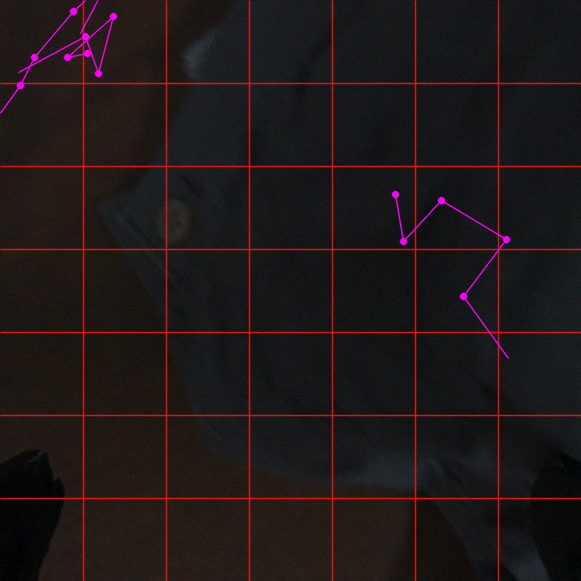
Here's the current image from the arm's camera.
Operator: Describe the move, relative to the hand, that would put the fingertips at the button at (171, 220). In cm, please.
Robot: 4.6 cm to the left, then 1.4 cm up, then 11.4 cm forward
